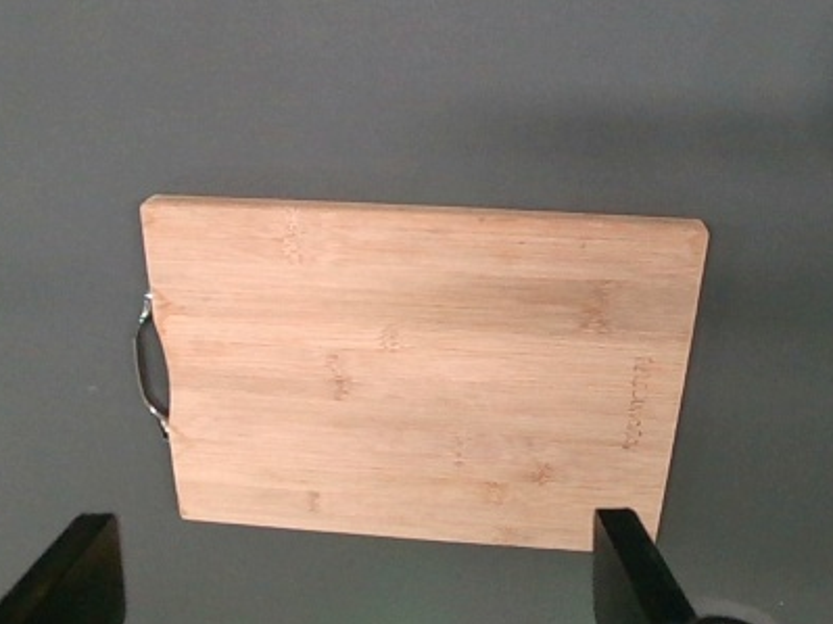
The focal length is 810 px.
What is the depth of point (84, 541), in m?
0.136
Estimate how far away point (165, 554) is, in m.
0.598
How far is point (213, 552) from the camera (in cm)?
59.2
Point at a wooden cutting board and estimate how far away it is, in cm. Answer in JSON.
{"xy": [393, 372], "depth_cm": 50.5}
